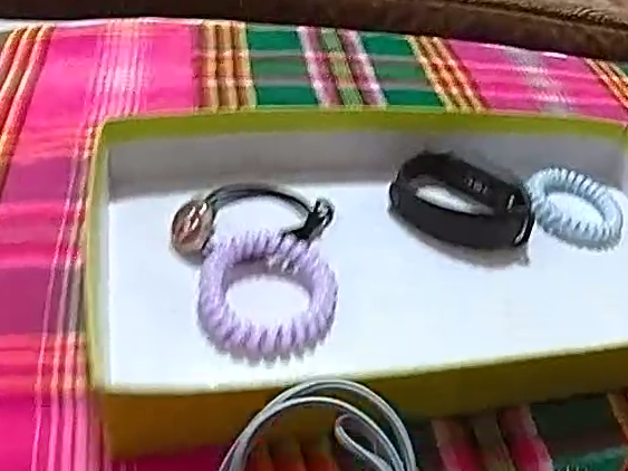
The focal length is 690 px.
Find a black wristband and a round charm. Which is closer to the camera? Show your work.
Black wristband: pixel (498, 223), depth ≈ 28.9 cm
Round charm: pixel (194, 223), depth ≈ 26.0 cm
Depths: 26.0 < 28.9
Answer: round charm
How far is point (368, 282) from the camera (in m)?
0.27
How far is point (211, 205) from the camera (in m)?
0.28
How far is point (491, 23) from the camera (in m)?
0.58
